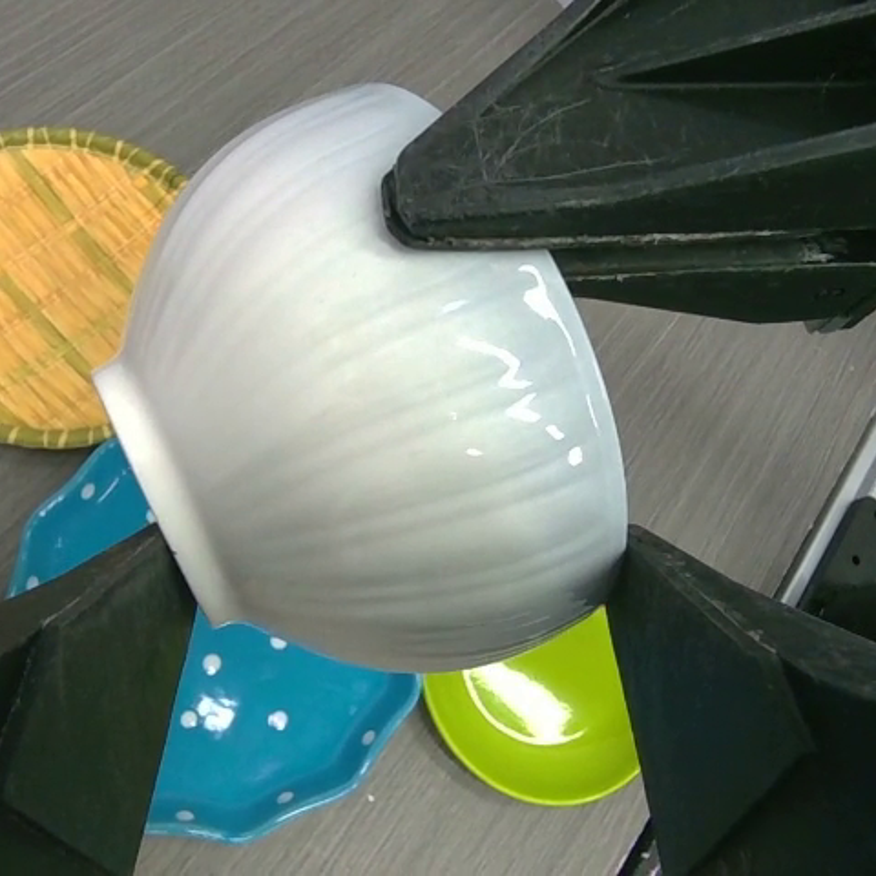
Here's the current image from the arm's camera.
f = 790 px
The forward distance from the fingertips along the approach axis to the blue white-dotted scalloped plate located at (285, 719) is 2.3 inches.
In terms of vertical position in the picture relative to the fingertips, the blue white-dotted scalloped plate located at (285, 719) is further down.
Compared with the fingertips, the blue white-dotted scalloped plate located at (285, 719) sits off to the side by 2.3 inches to the left.
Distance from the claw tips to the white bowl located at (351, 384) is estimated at 1.9 inches.
